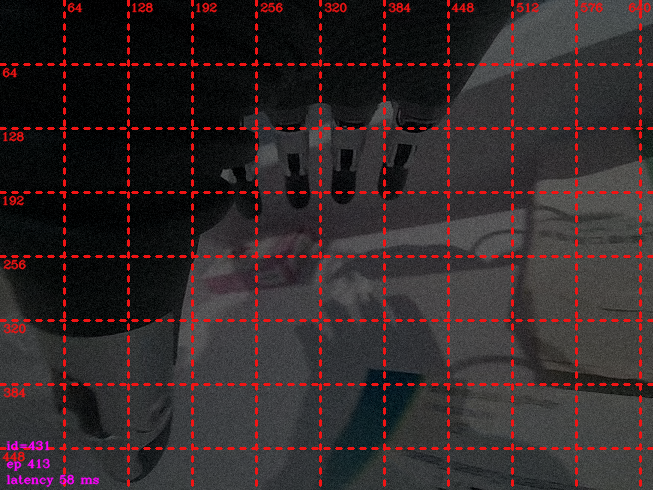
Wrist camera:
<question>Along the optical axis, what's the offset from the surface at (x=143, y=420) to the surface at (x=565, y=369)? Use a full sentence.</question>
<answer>The extra depth of the surface at (x=565, y=369) over the surface at (x=143, y=420) is 6.4 centimeters.</answer>
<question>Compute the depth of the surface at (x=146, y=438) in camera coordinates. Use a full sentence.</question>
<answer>Along the camera's viewing axis, the surface at (x=146, y=438) is 7.4 centimeters out.</answer>
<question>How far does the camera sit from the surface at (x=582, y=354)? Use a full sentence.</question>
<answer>Along the camera's viewing axis, the surface at (x=582, y=354) is 13.4 centimeters out.</answer>
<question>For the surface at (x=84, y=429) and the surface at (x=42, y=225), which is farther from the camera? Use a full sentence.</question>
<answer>Of the surface at (x=84, y=429) and the surface at (x=42, y=225), the one with the larger depth is the surface at (x=84, y=429).</answer>
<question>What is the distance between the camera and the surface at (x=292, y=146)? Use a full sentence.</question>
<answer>The estimated depth of the surface at (x=292, y=146) from the camera is 12.4 centimeters.</answer>
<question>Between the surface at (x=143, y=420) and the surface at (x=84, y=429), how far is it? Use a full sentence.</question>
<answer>The 3D distance between the surface at (x=84, y=429) and the surface at (x=143, y=420) comes to 1.1 centimeters.</answer>
